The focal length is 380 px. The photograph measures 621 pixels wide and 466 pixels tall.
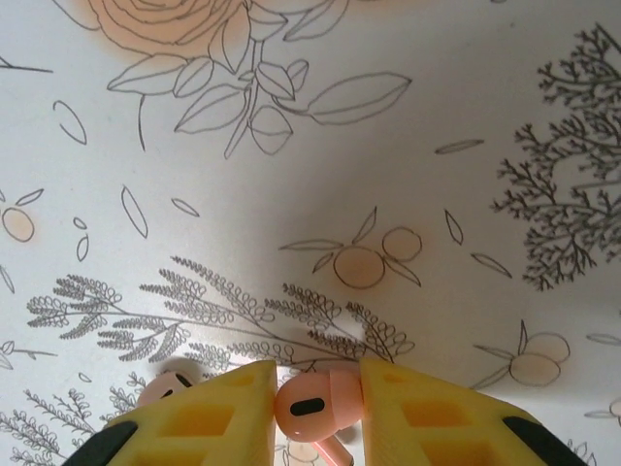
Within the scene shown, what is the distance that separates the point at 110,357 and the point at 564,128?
0.414ft

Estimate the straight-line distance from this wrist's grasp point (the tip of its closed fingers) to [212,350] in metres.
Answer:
0.030

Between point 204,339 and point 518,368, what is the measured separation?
0.258 feet

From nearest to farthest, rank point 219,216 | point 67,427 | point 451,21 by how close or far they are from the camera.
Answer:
point 451,21, point 219,216, point 67,427

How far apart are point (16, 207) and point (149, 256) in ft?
0.125

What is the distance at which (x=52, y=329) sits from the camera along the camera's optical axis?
109mm

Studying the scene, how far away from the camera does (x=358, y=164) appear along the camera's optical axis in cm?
7.9

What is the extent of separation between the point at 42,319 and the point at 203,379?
50 mm

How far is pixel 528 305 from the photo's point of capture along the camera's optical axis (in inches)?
3.28

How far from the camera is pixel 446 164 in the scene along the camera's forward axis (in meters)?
0.077

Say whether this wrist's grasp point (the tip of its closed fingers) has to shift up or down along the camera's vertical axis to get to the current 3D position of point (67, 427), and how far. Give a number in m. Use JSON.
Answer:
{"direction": "down", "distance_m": 0.028}

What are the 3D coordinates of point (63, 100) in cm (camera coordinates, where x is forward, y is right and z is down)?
(8.6, -5.7, -3.0)

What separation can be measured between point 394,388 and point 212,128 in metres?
0.066

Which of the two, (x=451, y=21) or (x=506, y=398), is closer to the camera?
(x=451, y=21)

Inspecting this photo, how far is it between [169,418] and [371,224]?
5.4cm

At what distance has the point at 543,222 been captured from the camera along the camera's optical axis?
7.7 centimetres

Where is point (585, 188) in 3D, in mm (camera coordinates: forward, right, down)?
(74, 54, -9)

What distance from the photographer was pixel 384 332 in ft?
0.300

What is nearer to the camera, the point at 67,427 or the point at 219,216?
the point at 219,216

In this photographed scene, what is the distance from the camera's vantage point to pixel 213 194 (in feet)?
0.286

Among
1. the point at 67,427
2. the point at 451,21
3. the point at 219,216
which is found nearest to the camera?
the point at 451,21

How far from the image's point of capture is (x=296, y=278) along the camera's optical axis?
90 millimetres

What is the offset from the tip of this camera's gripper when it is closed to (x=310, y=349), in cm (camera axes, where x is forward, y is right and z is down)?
(0.3, -0.2, -0.6)

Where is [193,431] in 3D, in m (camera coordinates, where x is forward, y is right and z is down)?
(0.071, -0.023, 0.037)

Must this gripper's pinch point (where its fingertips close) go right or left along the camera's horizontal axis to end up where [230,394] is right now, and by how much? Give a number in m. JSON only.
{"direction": "left", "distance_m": 0.017}

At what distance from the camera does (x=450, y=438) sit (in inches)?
2.29
